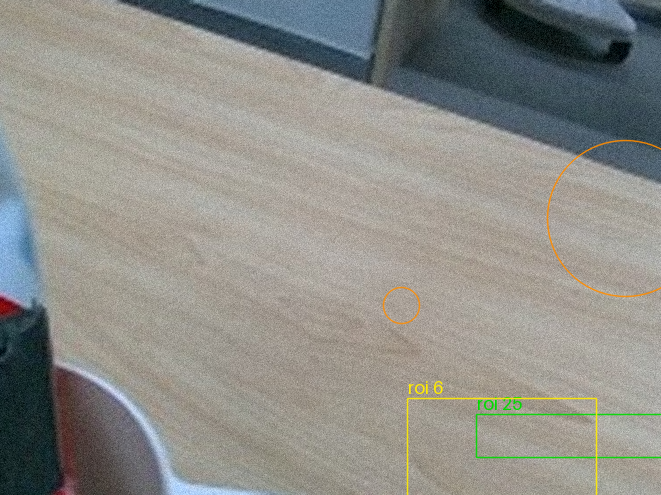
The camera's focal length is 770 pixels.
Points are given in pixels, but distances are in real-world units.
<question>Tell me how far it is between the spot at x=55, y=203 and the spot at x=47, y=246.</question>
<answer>around 2.9 cm</answer>
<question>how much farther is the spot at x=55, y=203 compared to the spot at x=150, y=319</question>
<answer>around 4.6 cm</answer>
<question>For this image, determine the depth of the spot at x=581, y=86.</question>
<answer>around 174.7 cm</answer>
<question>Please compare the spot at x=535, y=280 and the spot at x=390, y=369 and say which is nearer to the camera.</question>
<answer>the spot at x=390, y=369</answer>
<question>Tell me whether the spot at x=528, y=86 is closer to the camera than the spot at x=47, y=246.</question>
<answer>no</answer>
